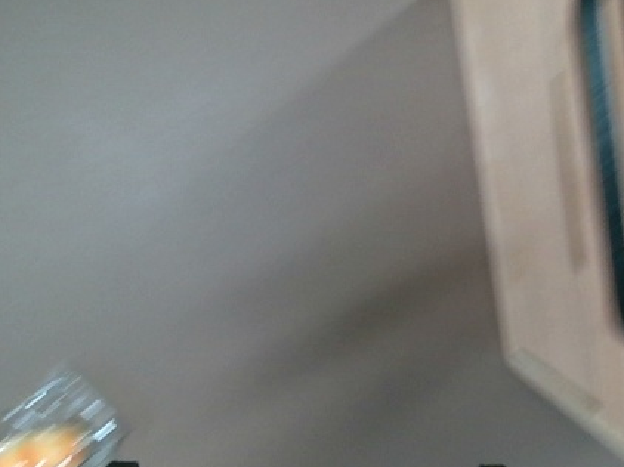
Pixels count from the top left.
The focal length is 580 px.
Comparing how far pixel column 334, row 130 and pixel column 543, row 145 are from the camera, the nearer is pixel column 543, row 145.
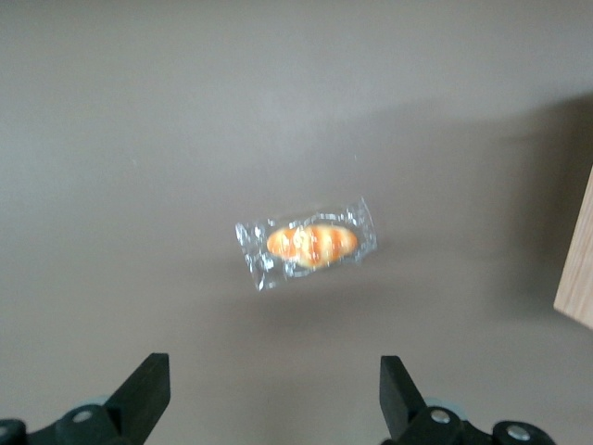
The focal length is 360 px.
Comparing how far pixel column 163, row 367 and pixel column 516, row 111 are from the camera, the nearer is pixel column 163, row 367.
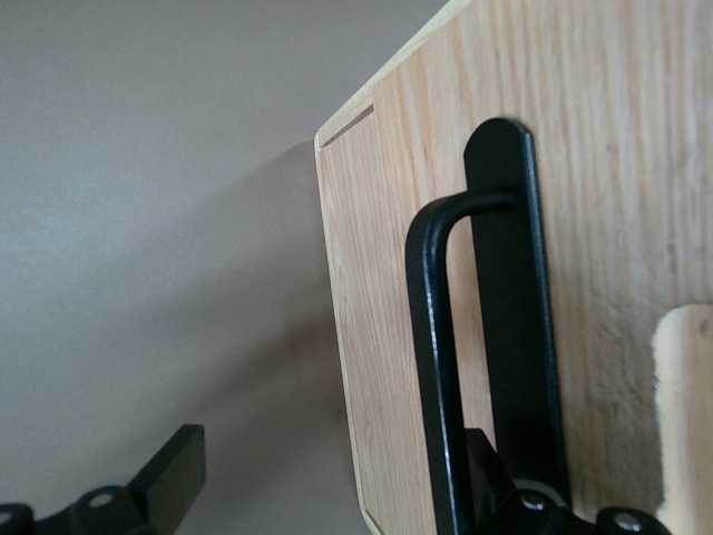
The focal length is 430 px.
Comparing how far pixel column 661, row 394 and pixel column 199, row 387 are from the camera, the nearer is pixel column 661, row 394.
